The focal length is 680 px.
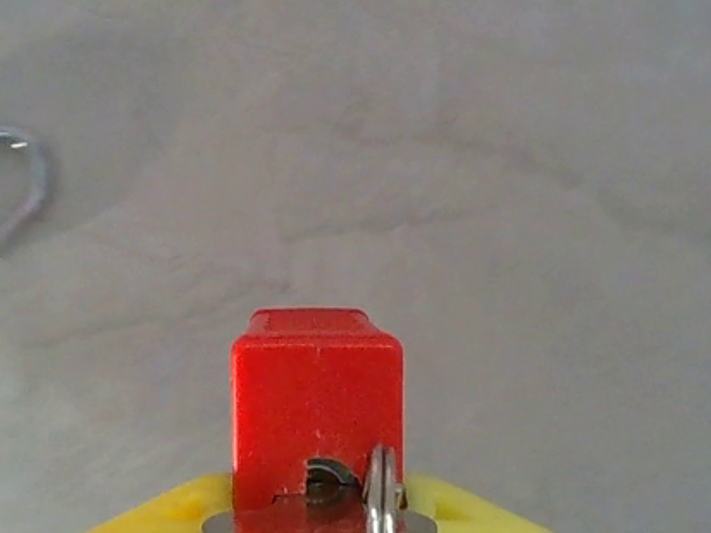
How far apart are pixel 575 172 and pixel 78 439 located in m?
0.193

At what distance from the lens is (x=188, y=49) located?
0.246 m

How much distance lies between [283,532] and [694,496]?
19.3 centimetres

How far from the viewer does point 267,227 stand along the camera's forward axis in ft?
0.763

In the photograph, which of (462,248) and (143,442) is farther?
(462,248)

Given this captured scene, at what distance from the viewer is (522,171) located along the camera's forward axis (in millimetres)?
245

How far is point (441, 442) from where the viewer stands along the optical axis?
0.221m

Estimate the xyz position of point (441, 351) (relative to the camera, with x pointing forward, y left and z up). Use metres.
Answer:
(0.228, -0.028, -0.028)

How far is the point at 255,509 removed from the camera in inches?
3.20

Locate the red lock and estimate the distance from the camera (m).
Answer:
(315, 396), 0.078 m

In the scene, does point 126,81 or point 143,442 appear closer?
point 143,442

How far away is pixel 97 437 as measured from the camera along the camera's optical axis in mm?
212

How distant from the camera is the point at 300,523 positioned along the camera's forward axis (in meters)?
0.077

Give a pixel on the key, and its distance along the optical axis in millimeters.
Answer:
(379, 521), 72 millimeters

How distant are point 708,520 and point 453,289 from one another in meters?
0.107

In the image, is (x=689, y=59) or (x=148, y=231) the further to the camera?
(x=689, y=59)

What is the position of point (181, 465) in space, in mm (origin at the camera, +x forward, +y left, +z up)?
(212, 56, -64)

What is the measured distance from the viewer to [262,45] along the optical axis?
9.80 inches

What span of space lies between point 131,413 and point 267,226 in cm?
7.7
